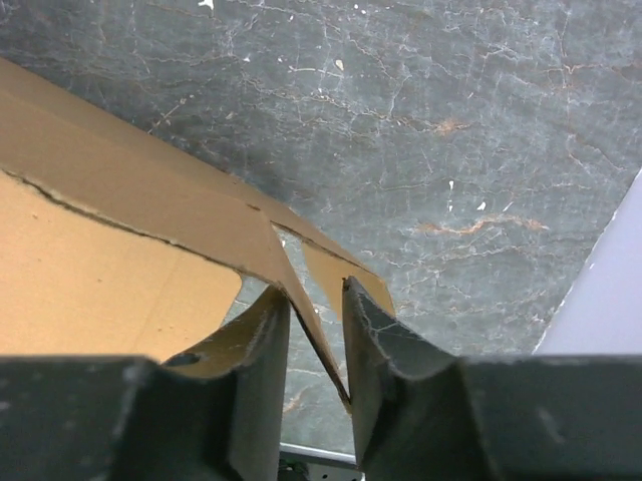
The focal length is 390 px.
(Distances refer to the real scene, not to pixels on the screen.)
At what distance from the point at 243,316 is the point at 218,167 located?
0.243 meters

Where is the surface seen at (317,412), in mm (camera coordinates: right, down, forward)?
(-4, 186, 426)

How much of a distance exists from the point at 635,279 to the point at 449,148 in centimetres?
30.0

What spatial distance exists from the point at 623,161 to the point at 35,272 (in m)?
0.605

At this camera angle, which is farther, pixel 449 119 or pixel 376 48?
pixel 449 119

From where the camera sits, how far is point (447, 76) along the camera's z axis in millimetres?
359

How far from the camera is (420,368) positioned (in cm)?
6.9

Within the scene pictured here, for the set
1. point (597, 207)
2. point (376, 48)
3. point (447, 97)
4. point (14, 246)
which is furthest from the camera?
point (597, 207)

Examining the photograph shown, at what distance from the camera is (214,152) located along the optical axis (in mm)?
318

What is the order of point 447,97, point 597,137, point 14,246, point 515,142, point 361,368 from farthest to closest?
1. point 597,137
2. point 515,142
3. point 447,97
4. point 14,246
5. point 361,368

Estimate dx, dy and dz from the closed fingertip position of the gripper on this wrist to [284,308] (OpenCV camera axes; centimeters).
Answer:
(-0.9, 0.4, -2.8)

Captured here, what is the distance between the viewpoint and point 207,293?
0.342 meters

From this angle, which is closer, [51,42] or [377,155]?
[51,42]

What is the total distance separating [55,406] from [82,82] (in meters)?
0.315

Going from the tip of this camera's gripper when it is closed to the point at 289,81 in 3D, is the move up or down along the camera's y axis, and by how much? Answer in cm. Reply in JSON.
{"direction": "up", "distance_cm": 14.8}

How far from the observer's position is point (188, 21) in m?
0.287

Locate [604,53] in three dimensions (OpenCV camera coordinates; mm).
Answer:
(294, -195, 403)

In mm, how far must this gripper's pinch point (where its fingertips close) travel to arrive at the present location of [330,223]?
220

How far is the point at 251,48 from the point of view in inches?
11.98

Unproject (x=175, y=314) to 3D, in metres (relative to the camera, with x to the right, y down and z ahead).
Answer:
(-0.127, 0.063, 0.339)

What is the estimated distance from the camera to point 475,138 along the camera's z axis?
1.268ft

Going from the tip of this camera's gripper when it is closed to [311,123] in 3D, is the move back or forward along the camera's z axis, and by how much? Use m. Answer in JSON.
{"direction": "forward", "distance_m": 0.185}

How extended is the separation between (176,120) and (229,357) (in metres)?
0.273

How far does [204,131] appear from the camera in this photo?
312mm

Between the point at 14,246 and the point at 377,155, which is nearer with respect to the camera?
the point at 14,246

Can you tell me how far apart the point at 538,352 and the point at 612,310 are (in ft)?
0.330

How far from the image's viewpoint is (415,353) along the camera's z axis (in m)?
0.078
